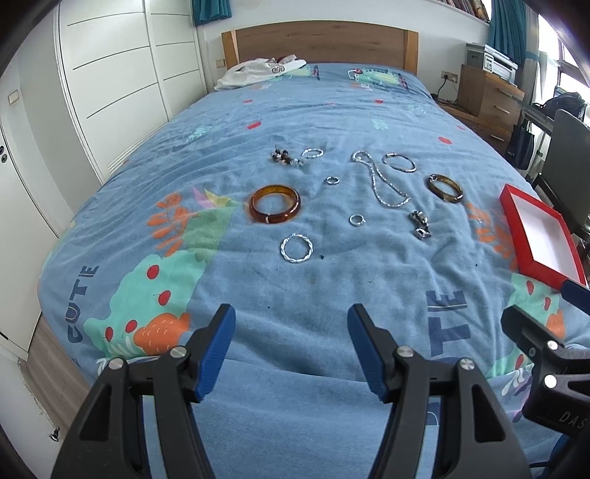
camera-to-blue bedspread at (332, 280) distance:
24.6 cm
